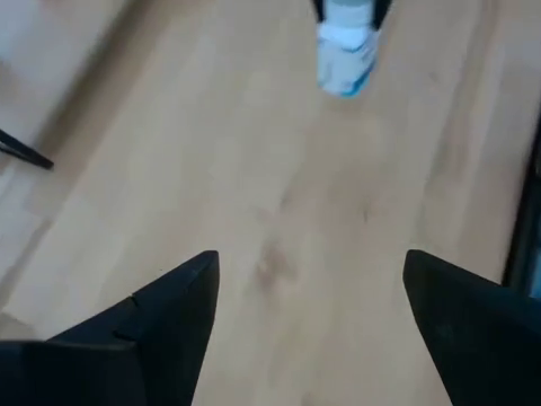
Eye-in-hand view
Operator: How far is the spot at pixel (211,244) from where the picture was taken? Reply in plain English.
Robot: About 40.1 centimetres.
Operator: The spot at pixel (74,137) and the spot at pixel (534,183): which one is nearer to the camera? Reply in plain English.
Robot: The spot at pixel (534,183), I think.
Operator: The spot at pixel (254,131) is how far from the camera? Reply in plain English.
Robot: Somewhere near 43.9 centimetres.
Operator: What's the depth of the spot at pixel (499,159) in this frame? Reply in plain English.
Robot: It's about 40.7 centimetres away.
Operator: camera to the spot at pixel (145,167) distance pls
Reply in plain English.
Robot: Around 43.4 centimetres.
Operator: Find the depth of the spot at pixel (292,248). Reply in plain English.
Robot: About 39.2 centimetres from the camera.
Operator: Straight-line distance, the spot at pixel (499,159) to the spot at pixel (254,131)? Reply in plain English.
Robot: ~28.3 centimetres
